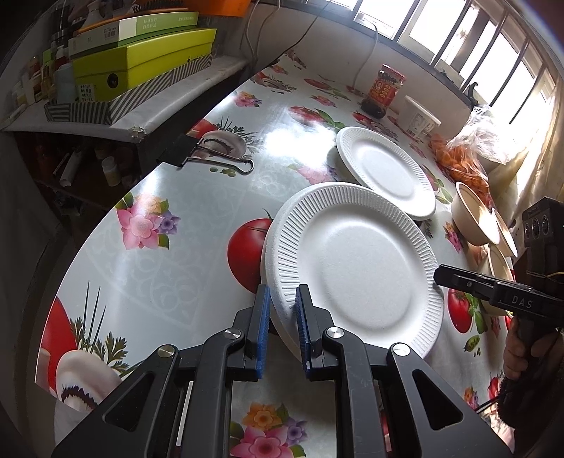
Checking: how far is point (233,97) from my camera right now (mm)?
279 mm
Please tell me the depth of the red-labelled sauce jar seen at (384,92) as seen from the camera. Answer in mm.
372 mm
Which is farther out, point (112,190) or point (148,284)?
Point (112,190)
How far apart, point to point, are the red-labelled sauce jar seen at (384,92) and the white tub seen at (420,122) (mm)?
125 mm
the depth at the white tub seen at (420,122) (mm)?
406 mm
So which is further, point (372,194) or point (237,315)?
Point (372,194)
Say which is nearer to the lens: point (305,84) or the black binder clip seen at (197,159).
The black binder clip seen at (197,159)
What's the z-distance of point (401,225) from the camera (mm)?
197 mm
